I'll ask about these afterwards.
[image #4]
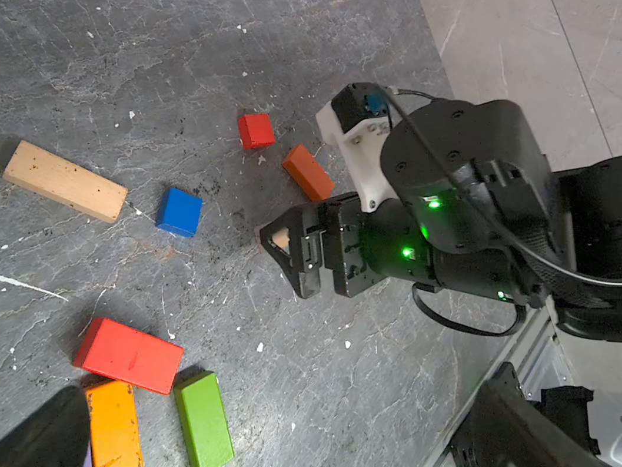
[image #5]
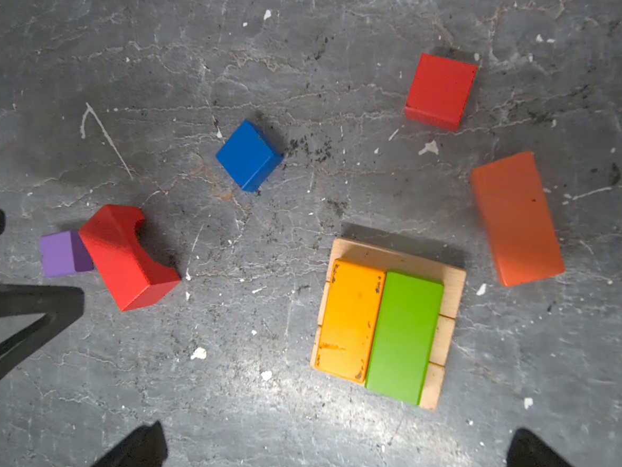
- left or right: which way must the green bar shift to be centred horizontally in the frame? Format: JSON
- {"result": "left"}
